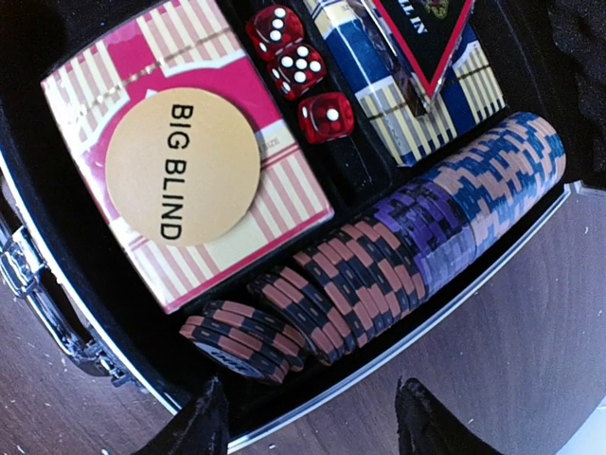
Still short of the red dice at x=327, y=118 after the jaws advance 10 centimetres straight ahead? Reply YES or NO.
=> NO
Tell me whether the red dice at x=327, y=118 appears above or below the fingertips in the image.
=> above
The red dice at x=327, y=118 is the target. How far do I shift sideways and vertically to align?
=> right: 0.5 centimetres, up: 7.8 centimetres
